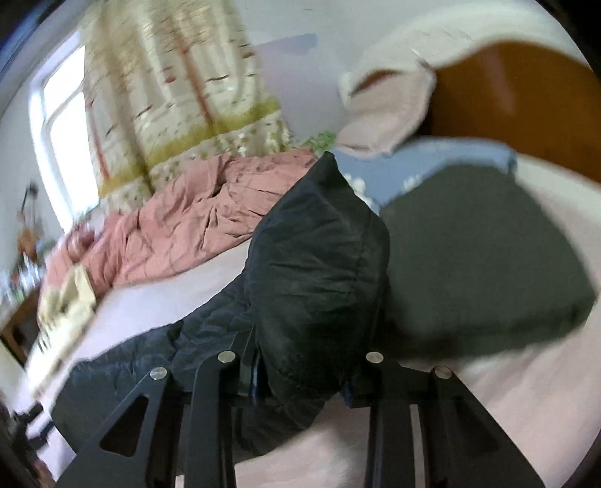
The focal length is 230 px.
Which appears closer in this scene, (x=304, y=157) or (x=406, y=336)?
(x=406, y=336)

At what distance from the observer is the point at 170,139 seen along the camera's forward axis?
0.96 m

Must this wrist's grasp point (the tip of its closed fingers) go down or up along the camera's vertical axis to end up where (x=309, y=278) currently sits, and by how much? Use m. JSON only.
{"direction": "up", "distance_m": 0.028}

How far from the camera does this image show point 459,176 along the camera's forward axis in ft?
0.89

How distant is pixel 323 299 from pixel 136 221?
35.30 inches

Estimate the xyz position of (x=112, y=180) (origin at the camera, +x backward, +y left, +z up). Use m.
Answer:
(-0.943, 1.051, 0.419)

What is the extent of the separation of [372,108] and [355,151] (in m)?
0.27

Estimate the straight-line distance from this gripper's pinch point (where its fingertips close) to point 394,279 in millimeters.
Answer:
138

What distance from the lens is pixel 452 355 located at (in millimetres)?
169

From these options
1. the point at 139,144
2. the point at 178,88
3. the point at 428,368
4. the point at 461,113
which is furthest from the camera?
the point at 139,144

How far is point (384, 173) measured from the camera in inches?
19.53

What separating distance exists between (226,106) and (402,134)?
901 millimetres

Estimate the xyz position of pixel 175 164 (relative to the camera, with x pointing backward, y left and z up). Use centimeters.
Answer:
(-104.7, 65.4, 48.5)

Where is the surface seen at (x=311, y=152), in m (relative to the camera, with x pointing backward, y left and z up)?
(-1.079, -0.069, 0.511)

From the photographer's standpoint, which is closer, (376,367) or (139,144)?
(376,367)

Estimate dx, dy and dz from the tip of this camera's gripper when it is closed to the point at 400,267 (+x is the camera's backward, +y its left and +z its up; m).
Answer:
(-0.102, -0.108, 0.023)

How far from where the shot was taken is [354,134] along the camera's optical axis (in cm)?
70.9

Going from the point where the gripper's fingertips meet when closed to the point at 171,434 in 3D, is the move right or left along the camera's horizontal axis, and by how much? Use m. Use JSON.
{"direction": "left", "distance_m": 0.039}

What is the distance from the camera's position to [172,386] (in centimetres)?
6.1

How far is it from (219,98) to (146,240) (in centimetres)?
83.3

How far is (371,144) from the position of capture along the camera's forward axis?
1.992 feet

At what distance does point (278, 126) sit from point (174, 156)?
0.59 meters

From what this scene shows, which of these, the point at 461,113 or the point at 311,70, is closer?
the point at 461,113

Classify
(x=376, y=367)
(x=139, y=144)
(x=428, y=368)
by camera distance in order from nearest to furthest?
(x=376, y=367), (x=428, y=368), (x=139, y=144)

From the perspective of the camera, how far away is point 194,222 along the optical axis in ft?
2.00

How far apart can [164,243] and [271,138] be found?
33.61 inches

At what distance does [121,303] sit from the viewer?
0.54 metres
